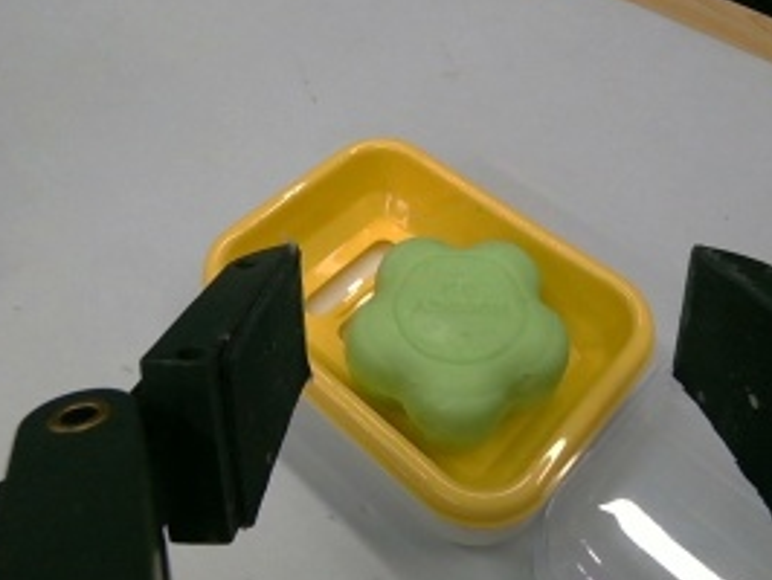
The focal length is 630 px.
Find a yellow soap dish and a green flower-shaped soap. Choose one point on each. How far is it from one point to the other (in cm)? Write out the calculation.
Yellow soap dish: at (303, 216), depth ≈ 22.4 cm
Green flower-shaped soap: at (457, 334), depth ≈ 17.4 cm
Difference across the image ≈ 6.4 cm
Depth difference = 22.4 − 17.4 = 5.0 cm
Distance = √(difference across the image² + depth difference²) = √(6.4² + 5.0²) = 8.1 cm
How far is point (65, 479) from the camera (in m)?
0.057
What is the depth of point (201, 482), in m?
0.069
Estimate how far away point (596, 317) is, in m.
0.205
